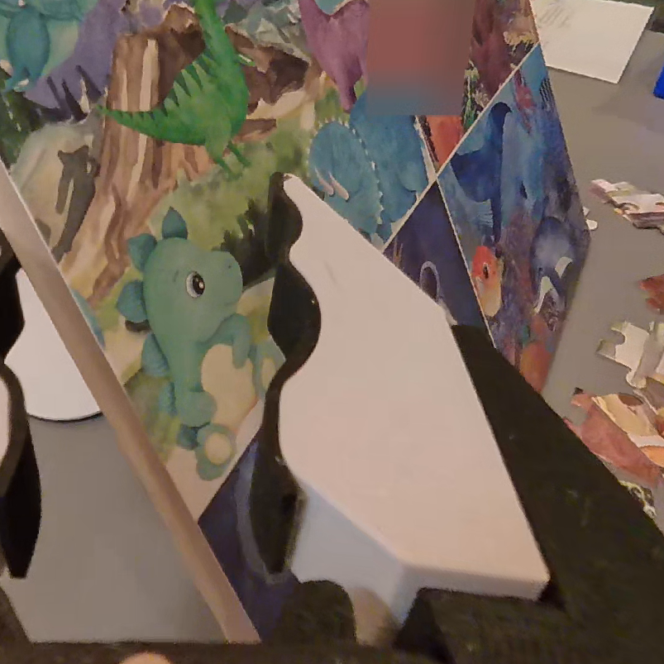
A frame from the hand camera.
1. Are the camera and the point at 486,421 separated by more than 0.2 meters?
nope
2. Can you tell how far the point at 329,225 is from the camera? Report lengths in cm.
11.6 centimeters
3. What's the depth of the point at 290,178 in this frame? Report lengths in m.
0.127 meters
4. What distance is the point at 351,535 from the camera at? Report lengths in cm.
7.2 centimeters
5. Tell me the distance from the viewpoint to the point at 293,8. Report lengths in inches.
6.6 inches
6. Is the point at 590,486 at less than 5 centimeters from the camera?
nope
